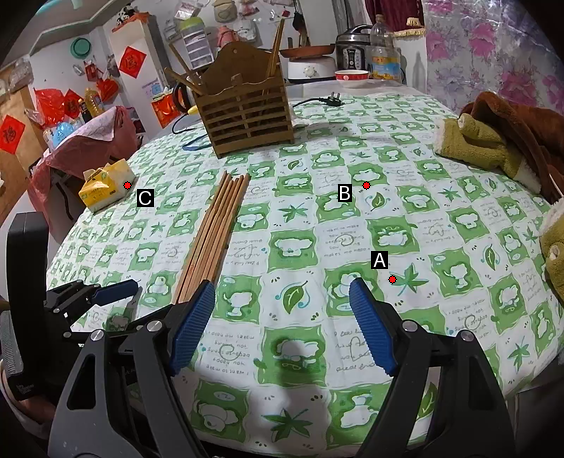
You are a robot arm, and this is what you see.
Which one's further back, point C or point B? Point C.
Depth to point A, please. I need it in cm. About 15.0 centimeters.
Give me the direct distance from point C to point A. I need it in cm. About 50.0 centimeters.
